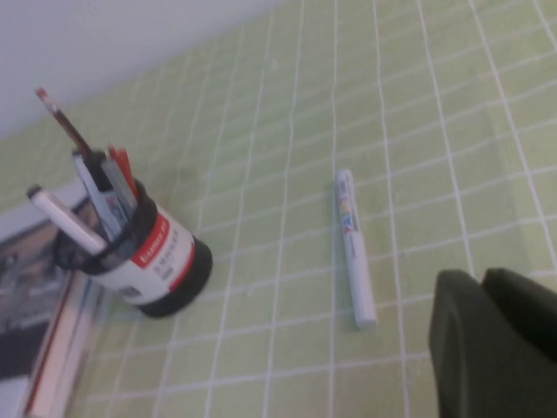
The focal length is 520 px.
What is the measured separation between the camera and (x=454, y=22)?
0.51 m

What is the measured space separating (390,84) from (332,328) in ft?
0.83

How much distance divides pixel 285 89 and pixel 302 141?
10.7cm

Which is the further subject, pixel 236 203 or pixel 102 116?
pixel 102 116

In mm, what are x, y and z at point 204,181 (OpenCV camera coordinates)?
(-71, -36, 563)

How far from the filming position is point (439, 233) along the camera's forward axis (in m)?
0.37

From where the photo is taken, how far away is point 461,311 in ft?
0.31

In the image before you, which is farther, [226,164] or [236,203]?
[226,164]

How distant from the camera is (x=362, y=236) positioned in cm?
39.2

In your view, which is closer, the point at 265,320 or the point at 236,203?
the point at 265,320

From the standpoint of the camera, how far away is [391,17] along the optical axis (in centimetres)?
57.4

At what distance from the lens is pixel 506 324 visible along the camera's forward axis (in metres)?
0.09

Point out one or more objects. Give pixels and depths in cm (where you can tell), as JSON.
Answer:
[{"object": "white paint marker", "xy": [354, 246], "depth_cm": 37.9}, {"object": "black mesh pen holder", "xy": [154, 261]}]

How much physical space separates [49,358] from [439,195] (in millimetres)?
332

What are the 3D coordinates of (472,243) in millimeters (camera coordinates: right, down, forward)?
(132, 19, 348)

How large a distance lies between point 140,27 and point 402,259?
2.005ft

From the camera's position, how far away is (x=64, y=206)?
43.6 cm

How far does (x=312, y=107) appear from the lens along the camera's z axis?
0.55 m
